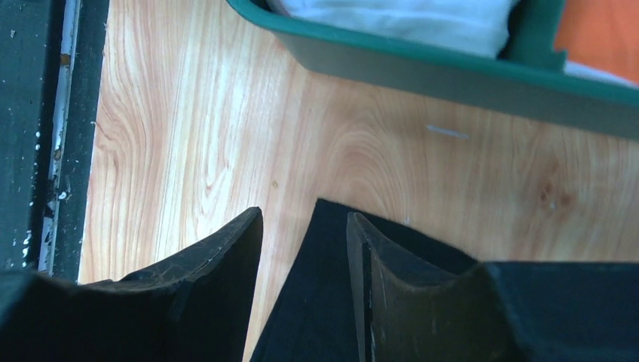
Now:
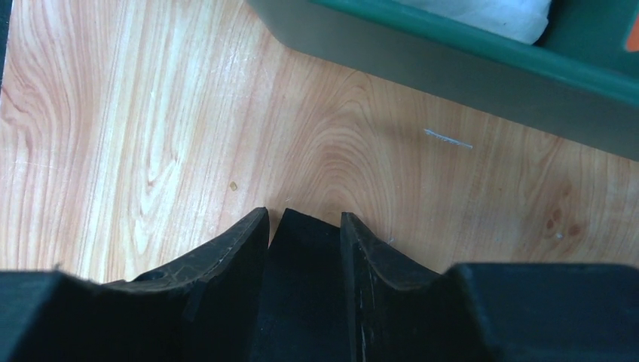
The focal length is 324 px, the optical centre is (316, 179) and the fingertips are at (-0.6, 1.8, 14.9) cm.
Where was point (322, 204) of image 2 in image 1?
[347, 193]
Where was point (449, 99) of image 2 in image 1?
[444, 99]
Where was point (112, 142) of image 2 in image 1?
[178, 157]
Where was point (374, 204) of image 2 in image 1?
[391, 191]
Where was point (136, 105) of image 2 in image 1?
[195, 126]
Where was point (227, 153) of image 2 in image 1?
[268, 158]
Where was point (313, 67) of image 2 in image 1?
[331, 84]
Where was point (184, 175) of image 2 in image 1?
[235, 179]
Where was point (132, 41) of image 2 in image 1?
[190, 78]
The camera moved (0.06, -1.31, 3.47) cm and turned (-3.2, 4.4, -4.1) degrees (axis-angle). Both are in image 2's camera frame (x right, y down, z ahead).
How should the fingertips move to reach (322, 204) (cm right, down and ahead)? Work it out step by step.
In image 1: (347, 193)
Lens distortion: small
Corrected for the turn = (347, 193) rotated by (3.2, -4.4, 4.1) degrees = (322, 176)
Shift in y = 176 - 204 = -28 px
Pixels from centre = 176 - 179 = -3 px
Depth = (focal length * move down - pixels from centre * move ahead) / shift = (324 * (-1.31) - (-3) * 3.47) / (-28) = (-424.44 - (-10.41)) / (-28) = -414.03 / (-28) = 14.8 cm
Right of the camera = (x - centre x) * depth / focal length = (322 - 316) * 14.8 / 324 = 0.3 cm
Down from the camera = (y - centre y) * depth / focal length = (204 - 179) * 14.8 / 324 = 1.1 cm
From the fingertips = (right, down, depth) - fingertips = (0.3, 1.1, 14.8) - (-0.6, 1.8, 14.9) = (0.9, -0.7, -0.1) cm
Between the fingers? yes
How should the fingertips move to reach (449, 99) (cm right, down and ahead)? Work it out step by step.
In image 1: (444, 99)
Lens distortion: small
Corrected for the turn = (444, 99) rotated by (3.2, -4.4, 4.1) degrees = (424, 90)
Shift in x = 424 - 449 = -25 px
Pixels from centre = 424 - 316 = 108 px
Depth = (focal length * move right - pixels from centre * move ahead) / shift = (324 * 0.06 - 108 * 3.47) / (-25) = (19.44 - 374.76) / (-25) = -355.32 / (-25) = 14.2 cm
Right of the camera = (x - centre x) * depth / focal length = (449 - 316) * 14.2 / 324 = 5.8 cm
Down from the camera = (y - centre y) * depth / focal length = (99 - 179) * 14.2 / 324 = -3.5 cm
From the fingertips = (right, down, depth) - fingertips = (5.8, -3.5, 14.2) - (-0.6, 1.8, 14.9) = (6.4, -5.3, -0.7) cm
Between the fingers? no
